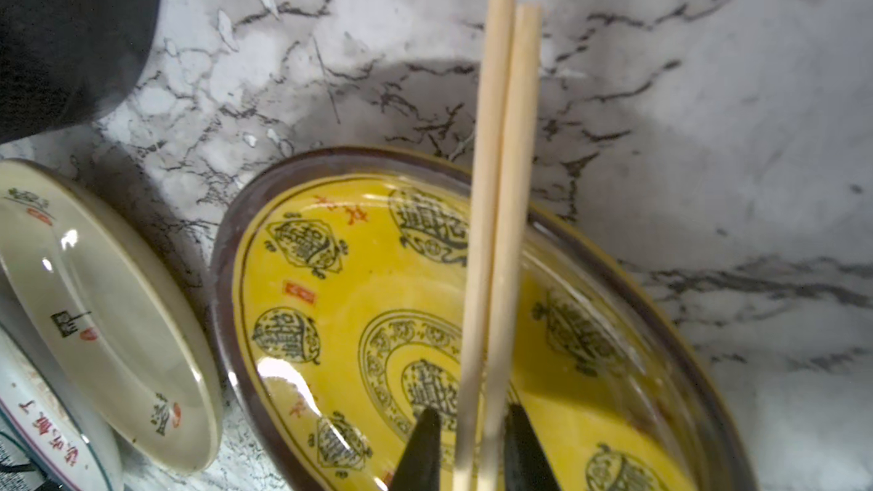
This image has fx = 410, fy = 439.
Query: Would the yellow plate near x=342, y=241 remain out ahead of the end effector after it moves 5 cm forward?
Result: no
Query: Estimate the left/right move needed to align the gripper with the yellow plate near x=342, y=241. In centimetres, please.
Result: left: 3.7 cm
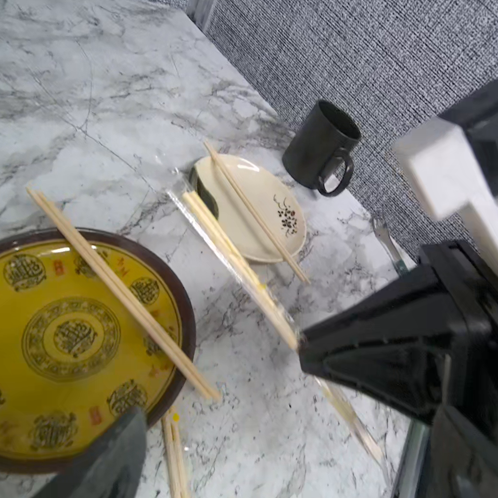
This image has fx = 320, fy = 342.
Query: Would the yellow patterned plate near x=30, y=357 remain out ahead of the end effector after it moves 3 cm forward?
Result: yes
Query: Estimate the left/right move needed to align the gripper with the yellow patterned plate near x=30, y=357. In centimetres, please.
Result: left: 15.1 cm
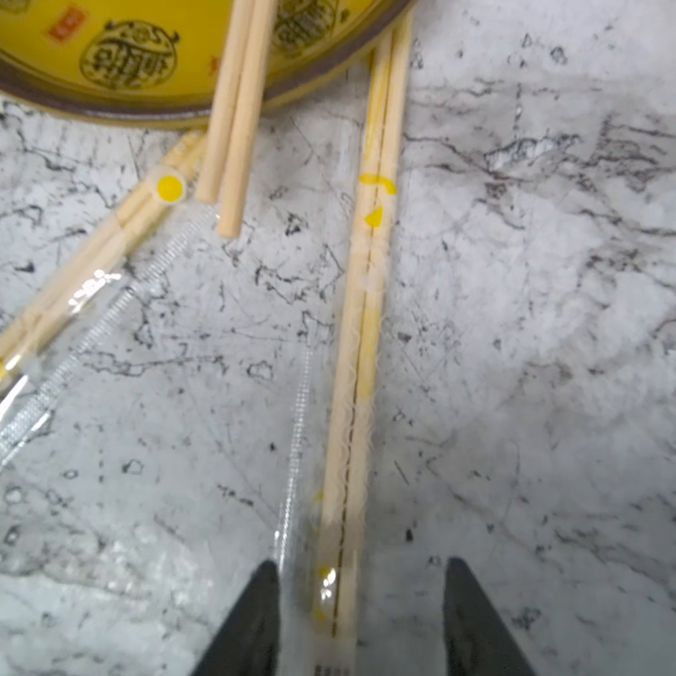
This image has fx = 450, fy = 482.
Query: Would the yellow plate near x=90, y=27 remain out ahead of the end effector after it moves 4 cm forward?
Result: yes
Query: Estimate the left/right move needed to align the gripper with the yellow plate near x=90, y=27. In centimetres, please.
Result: left: 7.2 cm
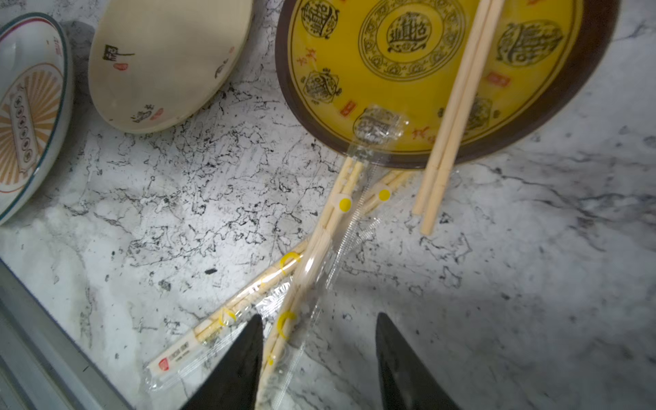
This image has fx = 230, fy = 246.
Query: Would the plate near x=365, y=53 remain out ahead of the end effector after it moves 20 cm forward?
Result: no
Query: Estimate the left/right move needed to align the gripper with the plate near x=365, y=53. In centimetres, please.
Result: right: 2.6 cm
